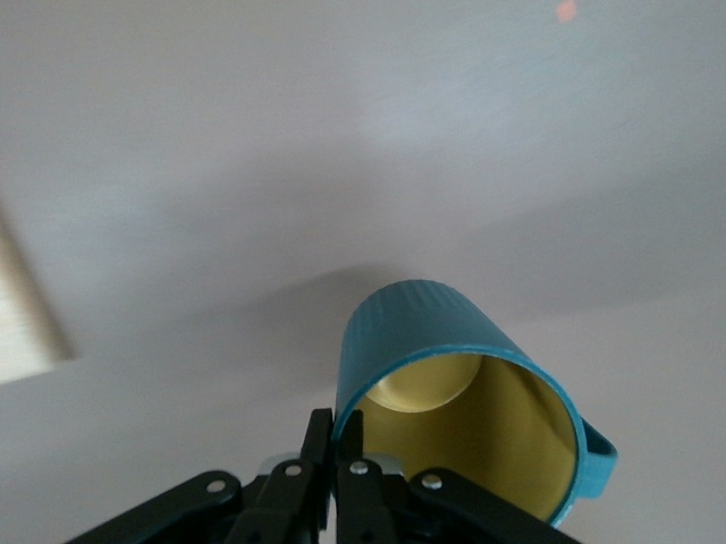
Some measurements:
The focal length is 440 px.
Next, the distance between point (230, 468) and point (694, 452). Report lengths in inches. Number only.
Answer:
14.9
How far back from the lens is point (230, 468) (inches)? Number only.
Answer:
14.6
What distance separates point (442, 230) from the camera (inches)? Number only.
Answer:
12.1
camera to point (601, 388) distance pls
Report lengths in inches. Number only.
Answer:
13.2
